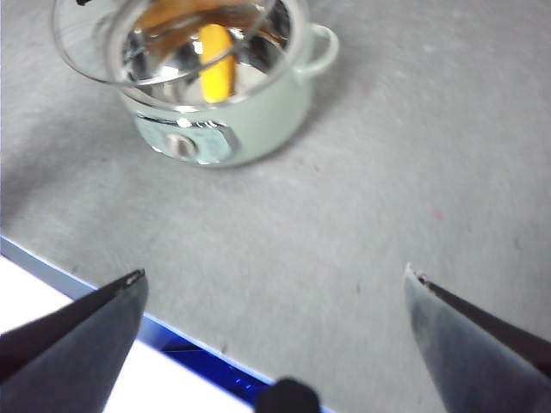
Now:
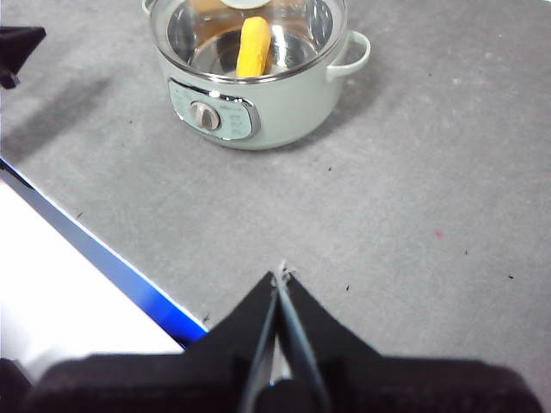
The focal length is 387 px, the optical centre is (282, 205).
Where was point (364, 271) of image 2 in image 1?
[372, 269]
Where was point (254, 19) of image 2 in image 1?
[208, 28]
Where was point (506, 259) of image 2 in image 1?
[510, 228]
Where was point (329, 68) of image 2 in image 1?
[298, 72]
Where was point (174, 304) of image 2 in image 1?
[189, 340]
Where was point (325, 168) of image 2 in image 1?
[312, 168]
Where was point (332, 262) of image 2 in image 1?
[338, 267]
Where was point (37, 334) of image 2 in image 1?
hidden
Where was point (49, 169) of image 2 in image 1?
[33, 226]
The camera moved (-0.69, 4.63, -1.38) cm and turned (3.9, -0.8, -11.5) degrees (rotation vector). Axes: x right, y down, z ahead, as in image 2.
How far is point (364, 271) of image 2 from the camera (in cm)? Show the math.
In image 1: (372, 269)
Lens distortion: small
With the camera's turn undone = (372, 269) rotated by (-3.9, 0.8, 11.5) degrees = (362, 314)
Shift in y = 314 − 271 = 43 px
Pixels from centre = 314 − 205 = 109 px
Depth = (focal length × move down − pixels from centre × move ahead) / shift = (387 × 4.63 − 109 × (-1.38)) / 43 = (1791.81 − (-150.42)) / 43 = 1942.23 / 43 = 45.2 cm
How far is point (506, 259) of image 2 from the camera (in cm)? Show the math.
In image 1: (510, 228)
Lens distortion: small
With the camera's turn undone = (510, 228) rotated by (-3.9, 0.8, 11.5) degrees = (508, 301)
Shift in y = 301 − 259 = 42 px
Pixels from centre = 301 − 205 = 96 px
Depth = (focal length × move down − pixels from centre × move ahead) / shift = (387 × 4.63 − 96 × (-1.38)) / 42 = (1791.81 − (-132.48)) / 42 = 1924.29 / 42 = 45.8 cm
